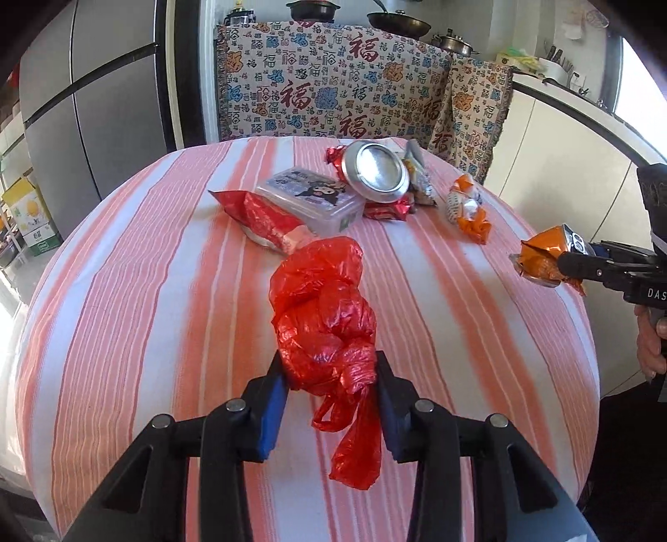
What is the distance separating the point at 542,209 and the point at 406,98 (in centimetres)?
70.1

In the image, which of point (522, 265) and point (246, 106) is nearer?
point (522, 265)

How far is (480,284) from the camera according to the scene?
7.93 inches

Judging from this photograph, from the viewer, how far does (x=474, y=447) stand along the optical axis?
0.061 metres

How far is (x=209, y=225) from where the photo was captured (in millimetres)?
219

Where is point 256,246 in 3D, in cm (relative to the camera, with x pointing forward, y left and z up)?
(20.5, 6.1, 3.5)

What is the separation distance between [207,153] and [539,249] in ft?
1.486

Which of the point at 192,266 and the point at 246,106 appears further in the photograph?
the point at 246,106

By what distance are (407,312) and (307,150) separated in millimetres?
305

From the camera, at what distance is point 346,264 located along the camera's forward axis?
0.416 ft

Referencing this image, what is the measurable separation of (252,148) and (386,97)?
0.804m

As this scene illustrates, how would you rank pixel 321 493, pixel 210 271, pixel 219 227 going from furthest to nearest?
pixel 219 227 > pixel 210 271 > pixel 321 493

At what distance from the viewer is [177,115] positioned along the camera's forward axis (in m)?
0.651

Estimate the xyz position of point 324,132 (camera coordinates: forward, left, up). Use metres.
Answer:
(0.912, 0.022, 0.637)

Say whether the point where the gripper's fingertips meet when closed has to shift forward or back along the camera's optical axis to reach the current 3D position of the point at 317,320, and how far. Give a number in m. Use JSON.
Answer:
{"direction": "back", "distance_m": 0.021}

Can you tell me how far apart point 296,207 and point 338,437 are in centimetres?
16.7

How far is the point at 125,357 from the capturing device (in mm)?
128

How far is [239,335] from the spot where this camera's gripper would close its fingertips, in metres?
0.060

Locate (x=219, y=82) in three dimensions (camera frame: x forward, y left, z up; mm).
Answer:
(648, 402, 751)

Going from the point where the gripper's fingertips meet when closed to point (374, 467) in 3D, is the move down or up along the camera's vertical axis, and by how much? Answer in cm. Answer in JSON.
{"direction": "down", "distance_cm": 4.0}

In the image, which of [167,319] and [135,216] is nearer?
[167,319]

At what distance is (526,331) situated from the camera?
6.75 inches

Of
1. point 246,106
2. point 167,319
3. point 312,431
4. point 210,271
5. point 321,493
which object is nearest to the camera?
point 321,493

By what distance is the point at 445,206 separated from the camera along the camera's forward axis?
0.937 ft

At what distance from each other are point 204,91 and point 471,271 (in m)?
0.975

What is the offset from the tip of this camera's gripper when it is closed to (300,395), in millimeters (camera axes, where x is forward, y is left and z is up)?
(1, 16, -24)

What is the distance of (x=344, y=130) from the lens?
921mm
